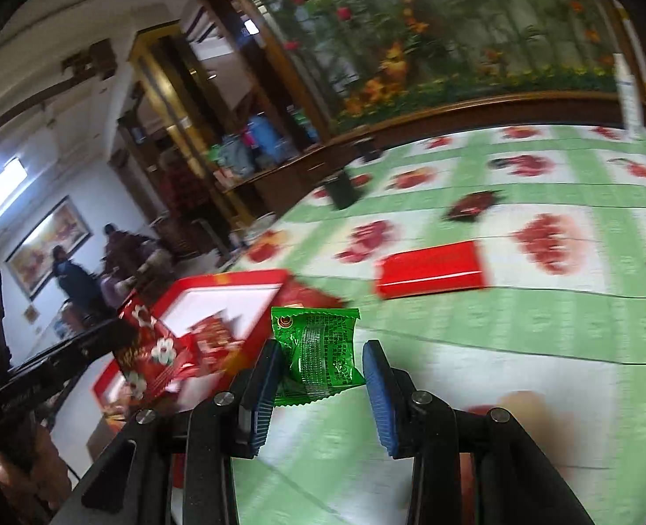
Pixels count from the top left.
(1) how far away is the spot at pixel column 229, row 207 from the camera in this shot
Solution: ~2.345 metres
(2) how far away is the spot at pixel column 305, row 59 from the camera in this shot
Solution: ~1.237 metres
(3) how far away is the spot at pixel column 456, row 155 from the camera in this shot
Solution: ~0.441 metres
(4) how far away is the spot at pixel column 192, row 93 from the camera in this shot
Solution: ~1.787 metres
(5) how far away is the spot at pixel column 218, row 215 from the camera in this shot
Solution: ~2.698 metres
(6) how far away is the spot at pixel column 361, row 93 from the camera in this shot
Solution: ~1.227 metres
